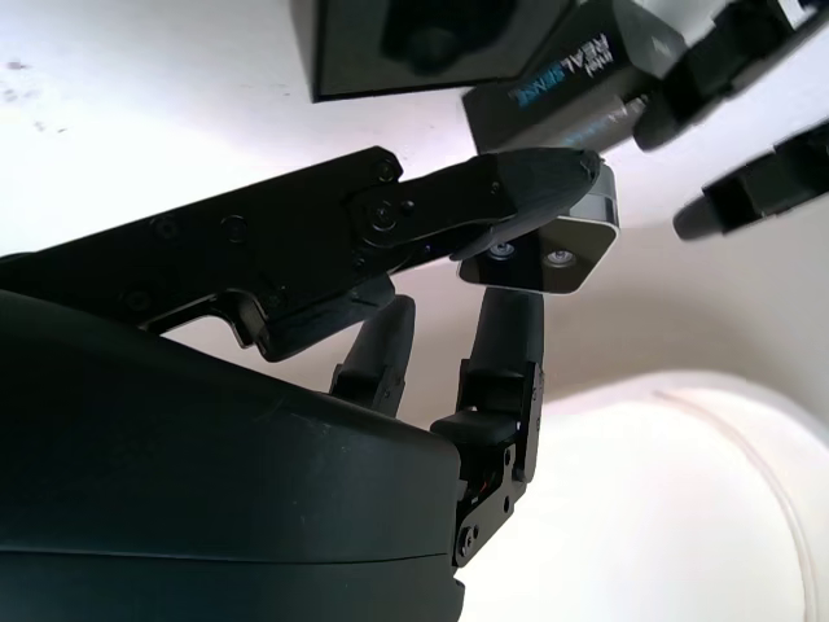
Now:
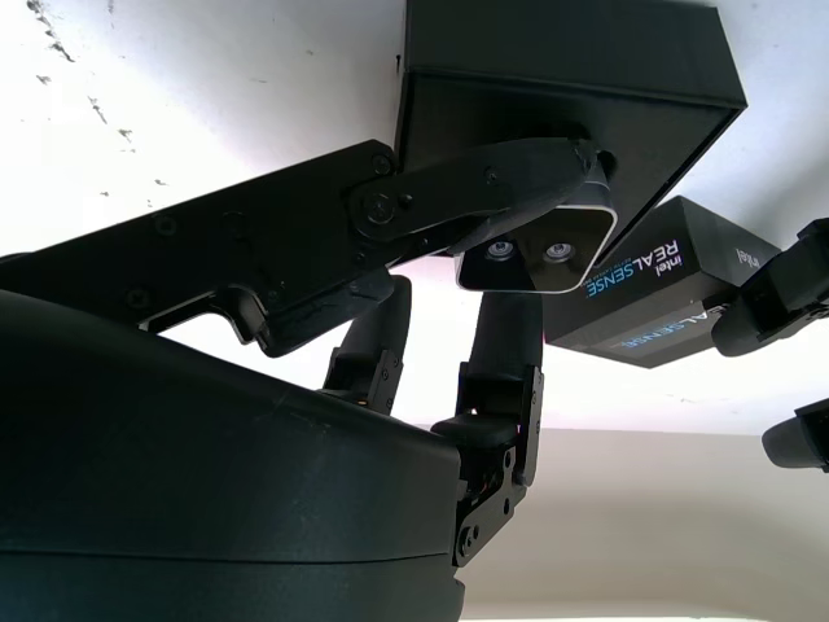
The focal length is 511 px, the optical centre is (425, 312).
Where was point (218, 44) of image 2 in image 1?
out of view
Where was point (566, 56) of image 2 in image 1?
out of view
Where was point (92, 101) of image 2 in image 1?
out of view
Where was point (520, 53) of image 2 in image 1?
out of view
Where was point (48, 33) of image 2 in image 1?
out of view
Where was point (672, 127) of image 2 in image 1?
out of view
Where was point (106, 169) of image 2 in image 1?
out of view
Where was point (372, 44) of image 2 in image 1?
out of view
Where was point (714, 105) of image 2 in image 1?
out of view
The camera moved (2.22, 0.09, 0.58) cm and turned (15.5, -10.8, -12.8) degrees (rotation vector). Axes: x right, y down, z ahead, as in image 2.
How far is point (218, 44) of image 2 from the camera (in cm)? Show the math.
Match in image 1: out of view, so can't triangulate
Depth by eye ≈ 15.5 cm
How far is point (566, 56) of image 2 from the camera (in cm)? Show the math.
Match in image 1: out of view, so can't triangulate
Depth by eye ≈ 12.4 cm
